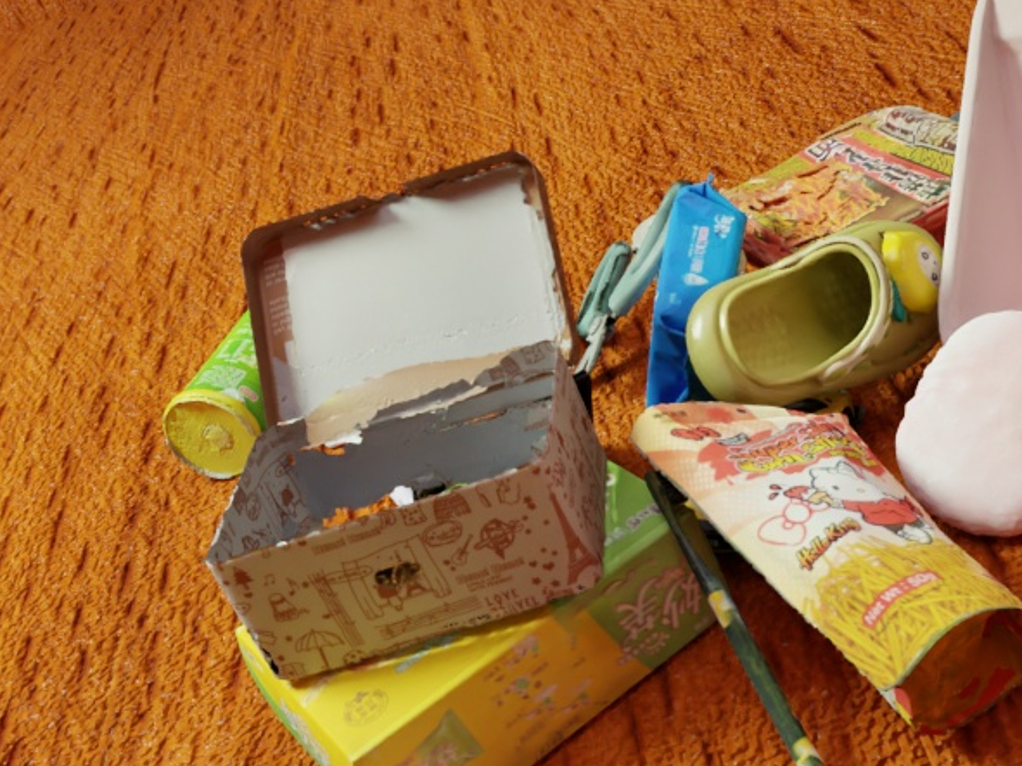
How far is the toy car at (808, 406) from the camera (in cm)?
88.9
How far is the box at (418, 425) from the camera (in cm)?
82.9
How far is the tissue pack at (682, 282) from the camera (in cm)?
98.3
